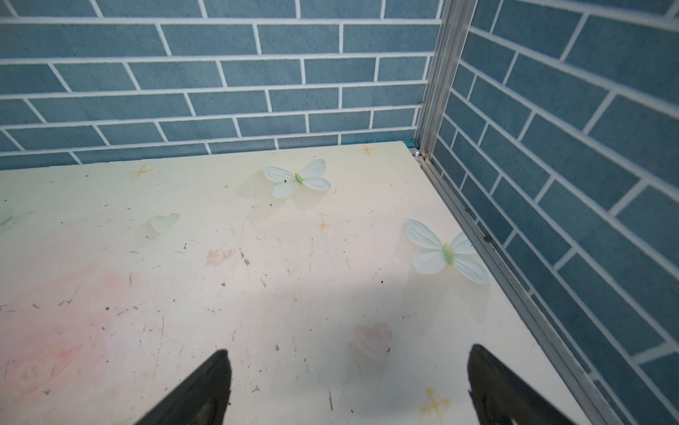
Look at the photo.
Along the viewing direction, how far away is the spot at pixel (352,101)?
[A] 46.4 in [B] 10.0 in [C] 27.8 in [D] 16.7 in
[D]
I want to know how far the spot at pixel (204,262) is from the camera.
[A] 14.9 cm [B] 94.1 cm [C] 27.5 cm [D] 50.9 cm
[C]
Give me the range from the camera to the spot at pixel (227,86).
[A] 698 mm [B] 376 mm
[B]
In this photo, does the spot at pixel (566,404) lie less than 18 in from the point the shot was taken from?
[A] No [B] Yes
[B]
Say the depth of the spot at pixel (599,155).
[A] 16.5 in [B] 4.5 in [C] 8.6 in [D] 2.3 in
[C]
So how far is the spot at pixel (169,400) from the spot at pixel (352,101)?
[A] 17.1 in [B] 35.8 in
[A]
